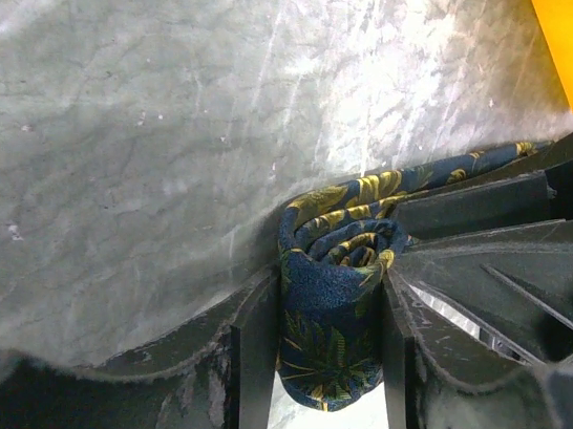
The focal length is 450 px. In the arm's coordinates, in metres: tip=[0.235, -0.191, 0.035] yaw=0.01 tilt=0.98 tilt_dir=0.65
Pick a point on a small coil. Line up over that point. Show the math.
Small coil: pixel (330, 324)
Spot straight below the gripper: (311, 266)
Error right in the picture ~ -0.016 m (measured in the arm's xy plane; from this camera angle, the point appears right of the landing spot)
Error up in the picture ~ -0.005 m
Picture right, in the arm's axes = (cos(yaw), sin(yaw)) = (cos(0.01), sin(0.01)) = (1.000, 0.010)
Picture up, in the arm's axes = (-sin(yaw), cos(yaw)) = (-0.010, 1.000)
Move = error right * picture right + error up * picture up = -0.016 * (1.000, 0.010) + (-0.005) * (-0.010, 1.000) = (-0.016, -0.005) m
New position = tip + move = (0.235, -0.191) + (-0.016, -0.005) = (0.219, -0.196) m
Distance to move = sqrt((-0.016)**2 + (-0.005)**2) = 0.017 m
Lined up before moving (within 0.02 m)? 0.017 < 0.02, so yes
